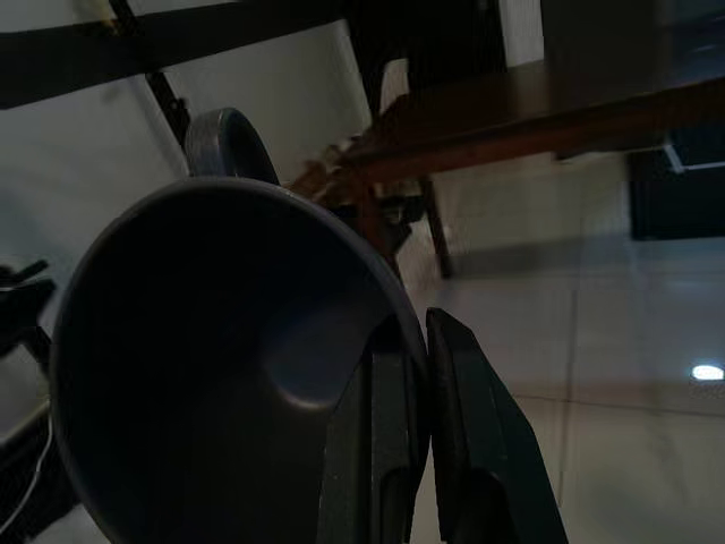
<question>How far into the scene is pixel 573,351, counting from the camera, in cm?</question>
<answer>Maybe 108.1 centimetres.</answer>
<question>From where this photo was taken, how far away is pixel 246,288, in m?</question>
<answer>That's 0.127 metres.</answer>
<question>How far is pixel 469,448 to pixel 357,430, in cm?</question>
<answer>That's roughly 1.7 centimetres.</answer>
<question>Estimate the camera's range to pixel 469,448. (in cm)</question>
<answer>It's roughly 6.7 centimetres from the lens.</answer>
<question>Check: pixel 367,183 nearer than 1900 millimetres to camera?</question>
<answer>yes</answer>
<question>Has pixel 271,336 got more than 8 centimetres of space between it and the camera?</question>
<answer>yes</answer>
